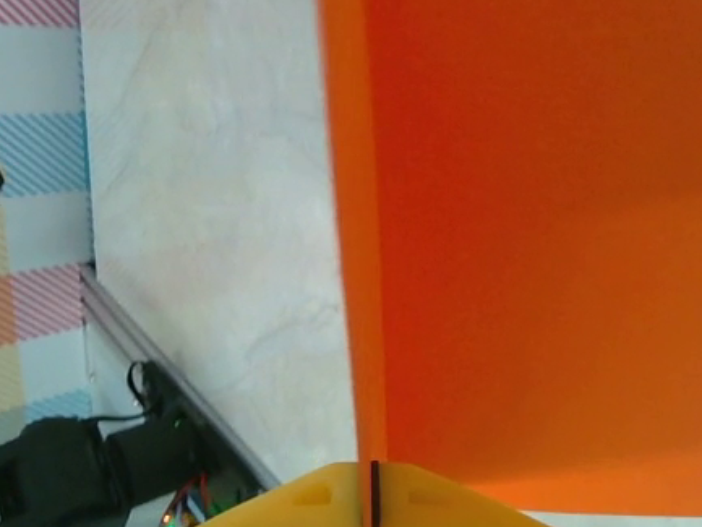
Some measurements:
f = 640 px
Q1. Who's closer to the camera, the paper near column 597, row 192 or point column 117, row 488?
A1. The paper near column 597, row 192.

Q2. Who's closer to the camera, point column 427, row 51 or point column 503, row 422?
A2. Point column 427, row 51.

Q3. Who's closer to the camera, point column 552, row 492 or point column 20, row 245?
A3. Point column 552, row 492.

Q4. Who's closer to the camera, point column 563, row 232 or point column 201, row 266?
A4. Point column 563, row 232.

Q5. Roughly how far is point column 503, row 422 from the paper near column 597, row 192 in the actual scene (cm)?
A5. 7 cm.

